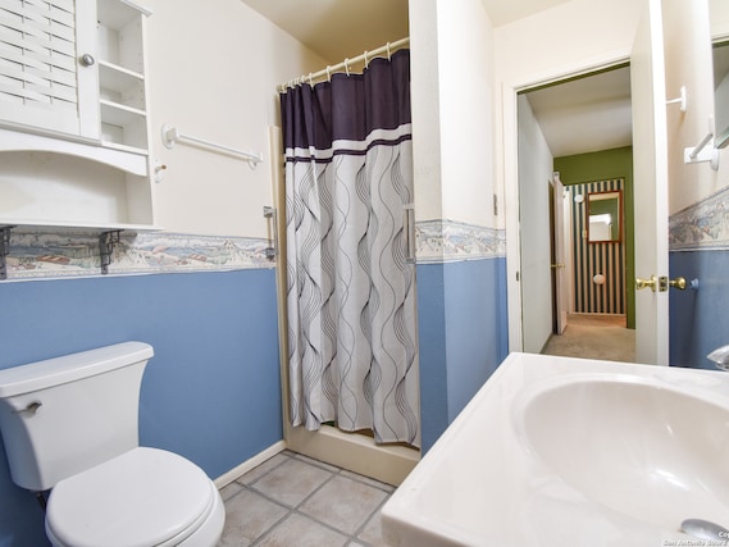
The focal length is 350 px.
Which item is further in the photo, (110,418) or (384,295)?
(384,295)

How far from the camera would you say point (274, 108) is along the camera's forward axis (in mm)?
1949

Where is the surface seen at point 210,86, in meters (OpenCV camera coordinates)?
(-0.71, -0.86, 1.63)

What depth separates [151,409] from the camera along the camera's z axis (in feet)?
4.59

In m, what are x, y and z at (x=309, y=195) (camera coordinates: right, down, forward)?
(-0.29, -0.41, 1.85)

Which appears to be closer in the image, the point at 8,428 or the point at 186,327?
the point at 8,428

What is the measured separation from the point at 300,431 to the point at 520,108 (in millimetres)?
2606

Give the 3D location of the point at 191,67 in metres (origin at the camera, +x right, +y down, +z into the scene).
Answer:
(-0.76, -0.91, 1.56)

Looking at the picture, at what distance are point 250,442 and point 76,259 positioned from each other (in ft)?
3.77

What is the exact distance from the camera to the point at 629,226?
169 inches

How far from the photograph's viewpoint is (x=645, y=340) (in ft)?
4.80

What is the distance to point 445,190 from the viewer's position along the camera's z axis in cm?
140

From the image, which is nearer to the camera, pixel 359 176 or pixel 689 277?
pixel 689 277

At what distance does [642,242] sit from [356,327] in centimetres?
131

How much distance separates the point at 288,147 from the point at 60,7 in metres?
0.98

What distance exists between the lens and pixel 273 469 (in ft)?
5.86

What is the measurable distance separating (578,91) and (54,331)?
3530mm

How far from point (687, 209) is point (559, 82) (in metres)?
1.03

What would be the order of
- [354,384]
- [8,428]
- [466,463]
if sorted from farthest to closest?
[354,384] → [8,428] → [466,463]

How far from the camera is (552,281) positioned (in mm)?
3892

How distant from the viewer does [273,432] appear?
1.92m

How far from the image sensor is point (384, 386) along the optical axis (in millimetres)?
1687

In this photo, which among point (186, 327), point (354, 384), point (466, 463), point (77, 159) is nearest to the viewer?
point (466, 463)
